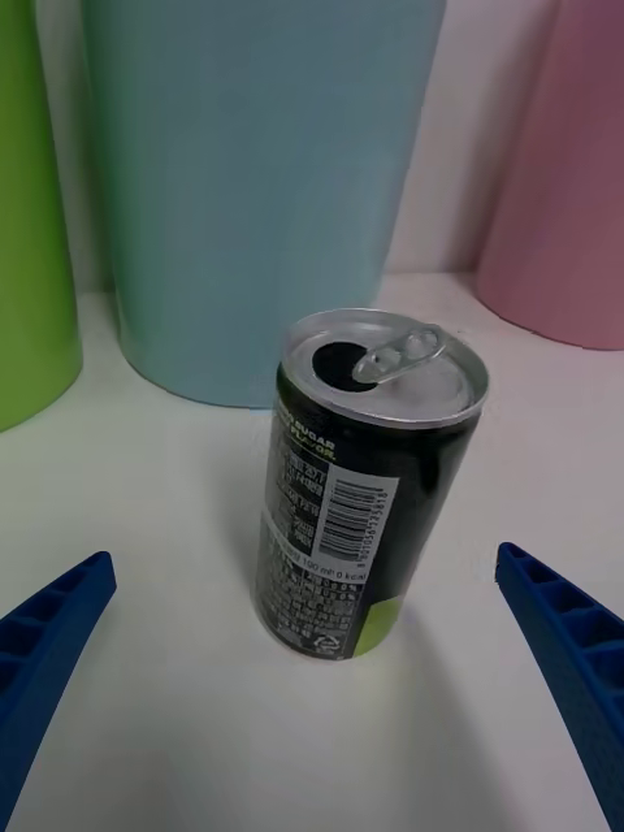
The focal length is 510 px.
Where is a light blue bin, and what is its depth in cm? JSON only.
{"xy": [246, 182], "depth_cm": 20.2}
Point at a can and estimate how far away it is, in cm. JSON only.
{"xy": [363, 489], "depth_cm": 12.0}
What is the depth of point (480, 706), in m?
0.16
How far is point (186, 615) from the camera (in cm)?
17.5
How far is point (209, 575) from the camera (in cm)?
18.9
